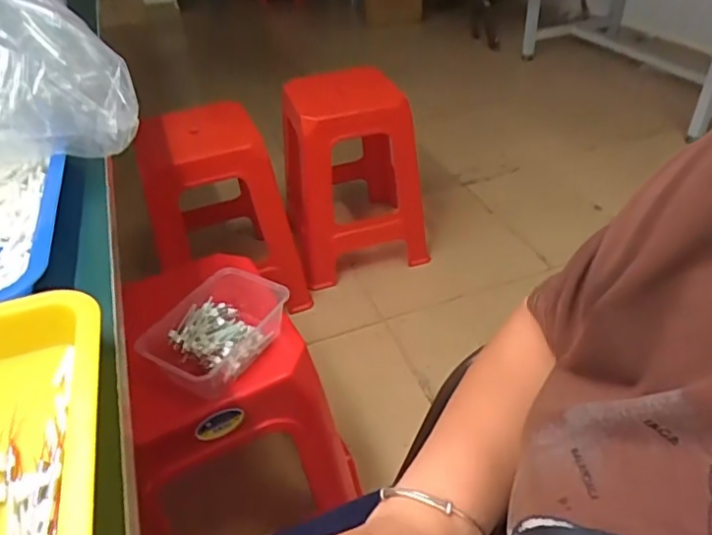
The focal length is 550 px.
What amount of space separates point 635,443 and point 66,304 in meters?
0.335

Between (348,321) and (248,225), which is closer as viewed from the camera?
(348,321)

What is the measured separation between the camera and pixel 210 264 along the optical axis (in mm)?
870

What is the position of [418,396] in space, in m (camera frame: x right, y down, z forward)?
(0.135, 0.281, 1.203)

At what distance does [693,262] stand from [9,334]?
0.391m

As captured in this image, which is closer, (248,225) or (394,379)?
(394,379)

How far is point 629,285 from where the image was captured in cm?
24.6

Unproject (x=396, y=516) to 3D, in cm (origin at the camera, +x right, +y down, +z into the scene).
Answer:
(2.3, 13.9, 31.0)

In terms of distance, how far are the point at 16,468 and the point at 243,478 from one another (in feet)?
2.363

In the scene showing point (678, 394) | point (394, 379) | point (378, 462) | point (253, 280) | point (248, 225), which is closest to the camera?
point (678, 394)

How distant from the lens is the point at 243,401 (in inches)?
25.63

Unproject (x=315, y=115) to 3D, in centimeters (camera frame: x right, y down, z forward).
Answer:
(-9.0, -33.5, 122.2)

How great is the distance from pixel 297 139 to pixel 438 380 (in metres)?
0.684

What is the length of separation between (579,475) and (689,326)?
7.9cm

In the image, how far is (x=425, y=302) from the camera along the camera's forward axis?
4.607 ft

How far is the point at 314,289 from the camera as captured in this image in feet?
4.805

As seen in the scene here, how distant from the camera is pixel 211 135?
1.197 m

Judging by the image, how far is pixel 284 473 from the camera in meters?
1.015

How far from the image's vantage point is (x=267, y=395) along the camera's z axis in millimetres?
664

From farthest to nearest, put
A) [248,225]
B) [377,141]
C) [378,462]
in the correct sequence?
[248,225] > [377,141] > [378,462]

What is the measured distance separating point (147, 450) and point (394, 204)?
1.287 m

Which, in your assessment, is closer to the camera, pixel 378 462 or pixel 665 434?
pixel 665 434

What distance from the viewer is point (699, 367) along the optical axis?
21.8 cm
